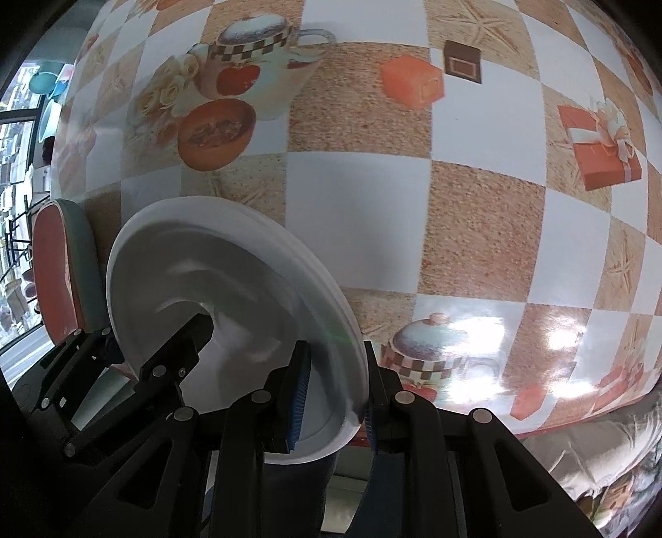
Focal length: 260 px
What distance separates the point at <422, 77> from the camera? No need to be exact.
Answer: 82 millimetres.
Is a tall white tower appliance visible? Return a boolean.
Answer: False
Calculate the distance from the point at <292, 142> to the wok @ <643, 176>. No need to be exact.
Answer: Not visible.
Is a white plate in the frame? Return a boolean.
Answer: True
